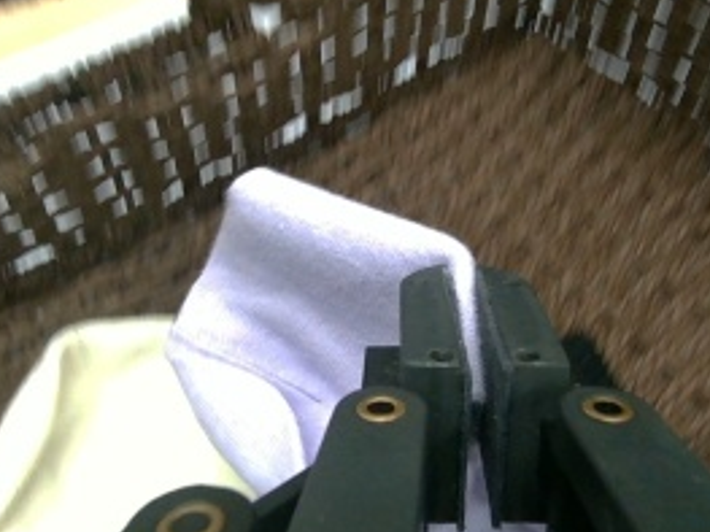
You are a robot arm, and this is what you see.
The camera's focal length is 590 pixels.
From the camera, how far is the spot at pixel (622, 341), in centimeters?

17.7 cm.

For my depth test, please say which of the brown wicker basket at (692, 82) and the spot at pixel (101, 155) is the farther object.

The brown wicker basket at (692, 82).

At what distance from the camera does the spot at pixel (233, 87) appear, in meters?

0.188 m.

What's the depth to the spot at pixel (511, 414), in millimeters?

77 mm.

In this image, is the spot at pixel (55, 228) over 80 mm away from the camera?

Yes.

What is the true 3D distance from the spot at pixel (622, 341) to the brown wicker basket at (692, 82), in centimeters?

10.4 cm.

